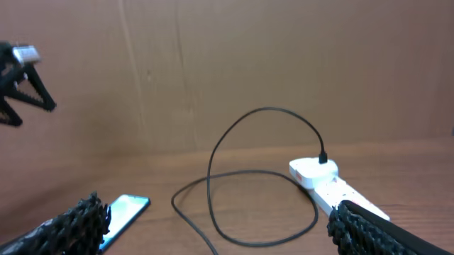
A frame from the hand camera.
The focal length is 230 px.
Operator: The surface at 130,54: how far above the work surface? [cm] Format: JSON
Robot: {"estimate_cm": 28.7}
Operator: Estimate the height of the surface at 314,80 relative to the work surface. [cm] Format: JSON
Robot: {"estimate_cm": 16.9}
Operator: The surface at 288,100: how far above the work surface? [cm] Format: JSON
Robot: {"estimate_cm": 12.5}
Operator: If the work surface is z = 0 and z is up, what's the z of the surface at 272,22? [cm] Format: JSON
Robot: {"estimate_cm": 31.5}
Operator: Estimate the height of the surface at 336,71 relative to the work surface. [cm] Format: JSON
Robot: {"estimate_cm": 18.5}
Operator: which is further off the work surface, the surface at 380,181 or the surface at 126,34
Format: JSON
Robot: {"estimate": "surface at 126,34"}
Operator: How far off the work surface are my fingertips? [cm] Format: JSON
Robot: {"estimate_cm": 21.3}
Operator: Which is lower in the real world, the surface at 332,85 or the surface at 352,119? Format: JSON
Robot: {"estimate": "surface at 352,119"}
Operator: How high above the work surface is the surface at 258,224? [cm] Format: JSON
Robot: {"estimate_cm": 0.0}
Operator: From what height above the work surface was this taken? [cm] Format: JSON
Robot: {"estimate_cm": 27.7}
